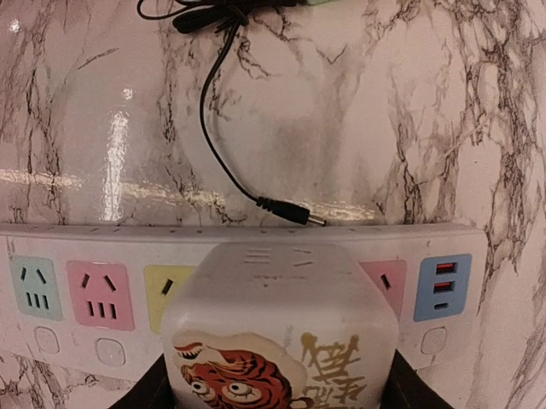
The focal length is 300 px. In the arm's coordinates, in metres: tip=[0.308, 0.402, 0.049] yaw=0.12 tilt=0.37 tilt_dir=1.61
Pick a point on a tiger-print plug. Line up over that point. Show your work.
Tiger-print plug: at (281, 341)
Going straight down, the gripper lands at: (265, 300)
Gap right in the image ≈ 0.001 m
Gap up in the image ≈ 0.025 m, after correcting for the viewing angle (in raw pixels, the point is below the landing spot)
Image right, in the arm's axes = (cos(yaw), sin(yaw)) = (cos(0.12), sin(0.12)) = (0.993, 0.120)
Image up, in the arm's axes = (-sin(yaw), cos(yaw)) = (-0.120, 0.993)
Move = gap right × image right + gap up × image up = 0.001 × (0.993, 0.120) + 0.025 × (-0.120, 0.993) = (-0.002, 0.025) m
Target = tip + move = (0.308, 0.402) + (-0.002, 0.025) = (0.306, 0.427) m
Distance to move = √((-0.002)² + 0.025²) = 0.025 m
Lined up to begin with (within 0.02 m)? 0.025 ≥ 0.02, so no
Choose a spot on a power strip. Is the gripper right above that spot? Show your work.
Power strip: at (60, 243)
Going straight down, the gripper lands at: (265, 300)
Gap right in the image ≈ -0.089 m
Gap up in the image ≈ 0.034 m
Image right, in the arm's axes = (cos(yaw), sin(yaw)) = (cos(0.12), sin(0.12)) = (0.993, 0.120)
Image up, in the arm's axes = (-sin(yaw), cos(yaw)) = (-0.120, 0.993)
Move = gap right × image right + gap up × image up = -0.089 × (0.993, 0.120) + 0.034 × (-0.120, 0.993) = (-0.092, 0.023) m
Target = tip + move = (0.308, 0.402) + (-0.092, 0.023) = (0.216, 0.425) m
Distance to move = √((-0.092)² + 0.023²) = 0.095 m
Lined up (within 0.02 m)? 0.095 ≥ 0.02, so no
